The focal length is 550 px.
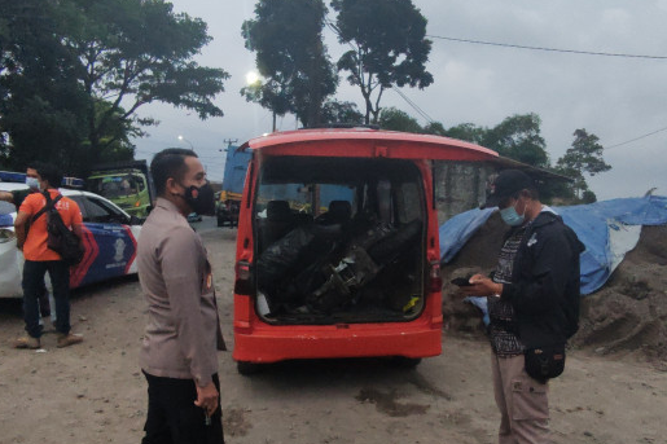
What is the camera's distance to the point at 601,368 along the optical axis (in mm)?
5334

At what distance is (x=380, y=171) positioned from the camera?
17.0ft

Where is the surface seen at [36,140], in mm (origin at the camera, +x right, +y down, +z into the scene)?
(-9817, -2671, 18337)

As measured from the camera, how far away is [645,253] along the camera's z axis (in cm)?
744

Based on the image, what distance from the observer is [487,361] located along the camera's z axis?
212 inches

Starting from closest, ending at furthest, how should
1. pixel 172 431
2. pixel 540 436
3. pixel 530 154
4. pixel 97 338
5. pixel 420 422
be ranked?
pixel 172 431
pixel 540 436
pixel 420 422
pixel 97 338
pixel 530 154

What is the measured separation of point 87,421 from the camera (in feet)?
12.2

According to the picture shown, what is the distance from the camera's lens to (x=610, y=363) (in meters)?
5.54

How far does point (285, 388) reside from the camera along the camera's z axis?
4.42 metres

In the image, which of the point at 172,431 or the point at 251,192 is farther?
the point at 251,192

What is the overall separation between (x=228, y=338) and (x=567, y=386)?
11.1ft

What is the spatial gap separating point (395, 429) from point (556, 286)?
5.66 feet

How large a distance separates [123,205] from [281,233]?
11796 mm

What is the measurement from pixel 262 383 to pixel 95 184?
14.0 meters

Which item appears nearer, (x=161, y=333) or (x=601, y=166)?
(x=161, y=333)

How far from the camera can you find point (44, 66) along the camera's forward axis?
18538 millimetres

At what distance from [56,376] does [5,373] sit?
0.40m

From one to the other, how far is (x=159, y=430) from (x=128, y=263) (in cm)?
573

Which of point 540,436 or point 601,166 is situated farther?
point 601,166

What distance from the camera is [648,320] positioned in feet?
19.4

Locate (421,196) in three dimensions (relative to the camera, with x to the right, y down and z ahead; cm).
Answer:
(72, -21, 450)

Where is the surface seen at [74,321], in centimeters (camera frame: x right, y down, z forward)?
(-287, 111, 601)

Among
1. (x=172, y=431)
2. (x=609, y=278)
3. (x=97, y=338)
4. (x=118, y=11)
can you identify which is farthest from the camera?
(x=118, y=11)
